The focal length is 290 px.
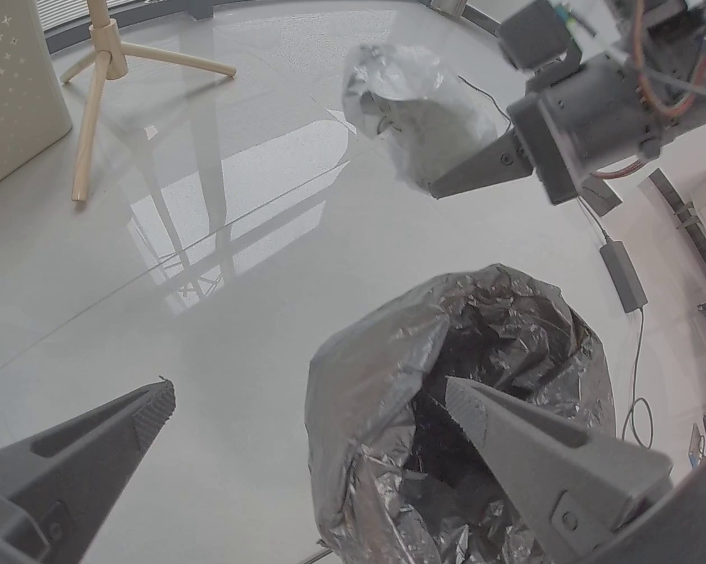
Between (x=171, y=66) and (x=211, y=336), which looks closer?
(x=211, y=336)

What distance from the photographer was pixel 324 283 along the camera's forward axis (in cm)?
43.3

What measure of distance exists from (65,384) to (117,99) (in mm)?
593

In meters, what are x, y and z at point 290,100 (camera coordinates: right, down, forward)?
(-0.136, -0.415, 0.574)

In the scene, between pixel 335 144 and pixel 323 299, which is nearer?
pixel 323 299

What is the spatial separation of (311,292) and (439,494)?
0.998 ft

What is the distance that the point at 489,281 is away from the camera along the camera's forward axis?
0.19 m

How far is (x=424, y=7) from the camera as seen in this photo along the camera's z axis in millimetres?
1291

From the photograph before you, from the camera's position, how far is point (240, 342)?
366 mm

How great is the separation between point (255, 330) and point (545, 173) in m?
0.36

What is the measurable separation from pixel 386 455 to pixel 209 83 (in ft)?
2.48

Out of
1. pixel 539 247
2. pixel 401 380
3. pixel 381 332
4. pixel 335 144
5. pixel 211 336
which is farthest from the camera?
pixel 539 247

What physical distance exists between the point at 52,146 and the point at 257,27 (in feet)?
2.37

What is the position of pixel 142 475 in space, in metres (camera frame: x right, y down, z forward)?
(-0.242, 0.247, 0.265)

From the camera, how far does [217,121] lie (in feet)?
1.60

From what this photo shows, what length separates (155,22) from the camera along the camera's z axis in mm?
574

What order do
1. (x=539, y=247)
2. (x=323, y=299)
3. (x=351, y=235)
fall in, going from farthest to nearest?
1. (x=539, y=247)
2. (x=351, y=235)
3. (x=323, y=299)

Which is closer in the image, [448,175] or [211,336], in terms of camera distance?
[448,175]

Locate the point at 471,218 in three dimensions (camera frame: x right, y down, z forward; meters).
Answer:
(0.253, -0.128, 0.589)

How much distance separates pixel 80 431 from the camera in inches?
1.95

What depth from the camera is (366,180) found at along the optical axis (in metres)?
0.54

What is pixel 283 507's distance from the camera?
12.07 inches

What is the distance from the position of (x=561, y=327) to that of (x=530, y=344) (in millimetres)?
28
